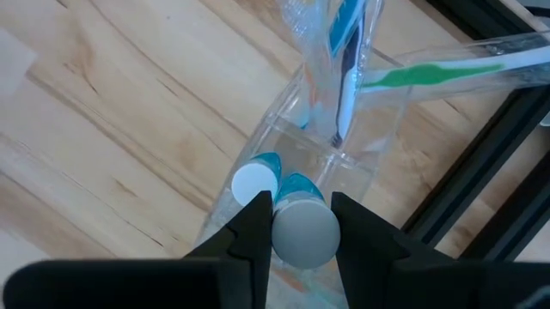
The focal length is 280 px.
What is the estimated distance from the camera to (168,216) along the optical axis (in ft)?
0.76

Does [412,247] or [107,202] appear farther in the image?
[107,202]

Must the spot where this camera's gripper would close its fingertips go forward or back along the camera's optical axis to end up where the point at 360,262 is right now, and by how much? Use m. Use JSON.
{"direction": "back", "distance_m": 0.035}

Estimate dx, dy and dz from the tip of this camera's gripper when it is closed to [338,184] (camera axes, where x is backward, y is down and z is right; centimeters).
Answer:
(-12.3, 0.5, 4.2)

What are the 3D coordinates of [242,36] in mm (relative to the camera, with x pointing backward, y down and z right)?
(-224, -96, -26)

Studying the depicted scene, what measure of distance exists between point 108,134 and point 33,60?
84 mm

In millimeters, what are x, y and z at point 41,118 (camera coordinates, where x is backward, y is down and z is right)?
(-228, -31, -192)

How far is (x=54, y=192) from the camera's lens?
23.1 centimetres

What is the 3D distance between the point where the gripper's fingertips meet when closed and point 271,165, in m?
0.03

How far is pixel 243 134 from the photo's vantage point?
0.23 metres

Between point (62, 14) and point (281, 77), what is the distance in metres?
0.18

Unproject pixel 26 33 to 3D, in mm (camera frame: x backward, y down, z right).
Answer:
(-224, -99, -200)

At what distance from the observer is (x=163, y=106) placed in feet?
0.74

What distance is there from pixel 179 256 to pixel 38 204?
0.412 feet

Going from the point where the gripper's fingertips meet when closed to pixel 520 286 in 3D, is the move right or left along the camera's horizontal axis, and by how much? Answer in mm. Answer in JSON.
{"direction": "right", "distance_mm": 21}

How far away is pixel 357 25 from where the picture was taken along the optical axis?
125mm

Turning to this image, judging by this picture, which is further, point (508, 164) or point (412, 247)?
point (508, 164)

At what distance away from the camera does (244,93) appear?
0.23m

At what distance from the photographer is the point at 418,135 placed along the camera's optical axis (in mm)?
229

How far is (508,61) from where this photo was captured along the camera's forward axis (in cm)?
10.5

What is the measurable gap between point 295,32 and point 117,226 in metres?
0.22

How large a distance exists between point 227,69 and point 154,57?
0.06 metres

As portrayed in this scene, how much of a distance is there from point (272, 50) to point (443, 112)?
14.9 centimetres

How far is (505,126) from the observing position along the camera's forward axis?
0.704 ft
